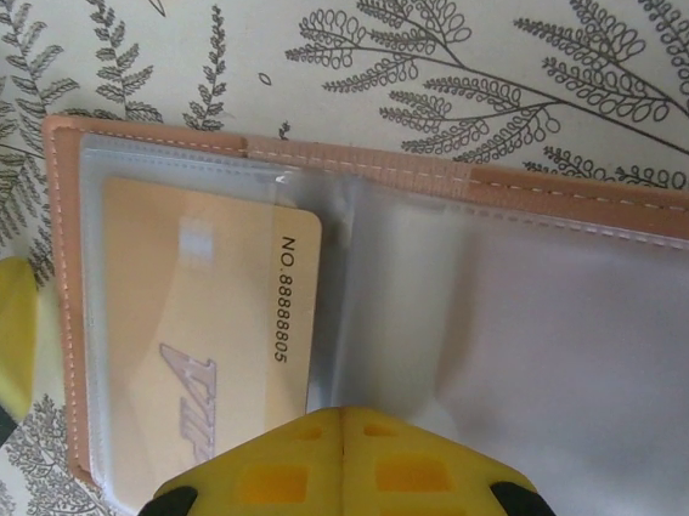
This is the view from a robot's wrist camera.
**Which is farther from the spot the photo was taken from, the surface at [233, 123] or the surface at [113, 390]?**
The surface at [113, 390].

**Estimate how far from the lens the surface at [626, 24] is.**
About 0.068 m.

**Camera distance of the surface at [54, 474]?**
About 0.153 m.

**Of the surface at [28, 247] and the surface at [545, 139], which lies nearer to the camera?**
The surface at [545, 139].

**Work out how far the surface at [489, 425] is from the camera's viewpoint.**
About 0.089 m.

